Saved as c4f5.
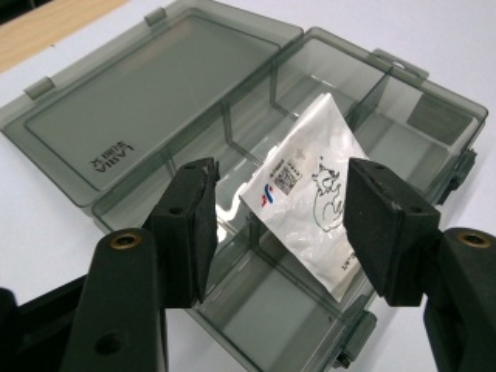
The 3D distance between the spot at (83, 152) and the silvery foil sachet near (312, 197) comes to 15.2 centimeters.
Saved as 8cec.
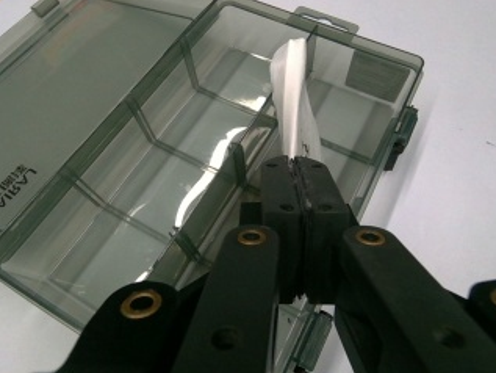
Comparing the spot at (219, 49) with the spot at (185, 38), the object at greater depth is the spot at (219, 49).
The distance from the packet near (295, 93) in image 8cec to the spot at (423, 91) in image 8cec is 14.0 centimeters.
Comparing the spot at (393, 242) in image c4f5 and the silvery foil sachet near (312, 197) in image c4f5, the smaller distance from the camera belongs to the spot at (393, 242) in image c4f5.
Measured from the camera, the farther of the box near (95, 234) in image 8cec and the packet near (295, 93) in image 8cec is the box.
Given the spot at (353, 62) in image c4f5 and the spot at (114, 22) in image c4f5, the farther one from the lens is the spot at (114, 22) in image c4f5.
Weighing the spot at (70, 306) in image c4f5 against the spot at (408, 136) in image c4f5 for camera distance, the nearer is the spot at (70, 306) in image c4f5.
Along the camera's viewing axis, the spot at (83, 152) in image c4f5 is 22.4 centimeters out.
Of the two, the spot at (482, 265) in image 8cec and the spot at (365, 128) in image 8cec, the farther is the spot at (365, 128) in image 8cec.
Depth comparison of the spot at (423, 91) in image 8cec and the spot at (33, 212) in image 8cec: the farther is the spot at (423, 91) in image 8cec.
